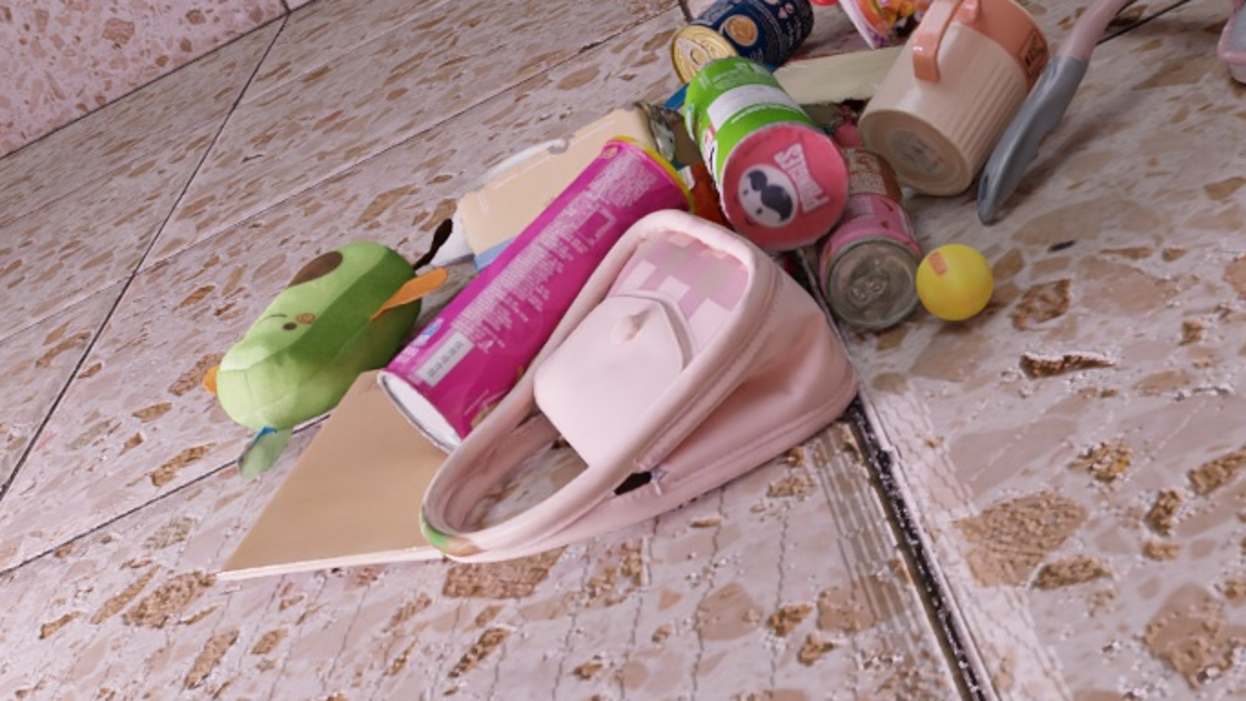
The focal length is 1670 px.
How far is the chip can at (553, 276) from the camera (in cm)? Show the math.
Edges: (661, 158), (408, 420)
Real size parallel to the image plane ≈ 21.9 cm
Size in the image = √((661 − 408)² + (420 − 158)²) = 364 px
Distance from the camera = focal length × real size / size in the image = 1670 × 21.9 / 364 = 100.5 cm
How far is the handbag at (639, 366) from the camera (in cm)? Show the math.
Edges: (730, 231), (462, 562)
Real size parallel to the image plane ≈ 22.9 cm
Size in the image = √((730 − 462)² + (562 − 231)²) = 426 px
Distance from the camera = focal length × real size / size in the image = 1670 × 22.9 / 426 = 89.8 cm
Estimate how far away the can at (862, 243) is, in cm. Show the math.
Edges: (857, 135), (841, 323)
Real size parallel to the image plane ≈ 10.9 cm
Size in the image = √((857 − 841)² + (323 − 135)²) = 189 px
Distance from the camera = focal length × real size / size in the image = 1670 × 10.9 / 189 = 96.3 cm
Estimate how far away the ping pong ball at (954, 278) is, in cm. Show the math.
Edges: (915, 283), (994, 283)
Real size parallel to the image plane ≈ 4.1 cm
Size in the image = 994 − 915 = 79 px
Distance from the camera = focal length × real size / size in the image = 1670 × 4.1 / 79 = 86.7 cm
